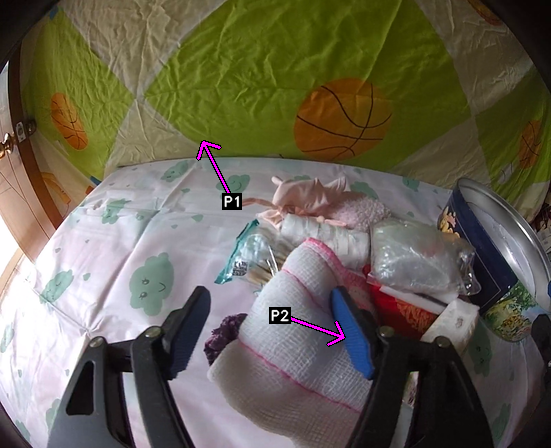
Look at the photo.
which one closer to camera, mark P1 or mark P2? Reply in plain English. Mark P2 is closer to the camera.
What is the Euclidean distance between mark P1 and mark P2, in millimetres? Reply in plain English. About 331 millimetres, straight-line.
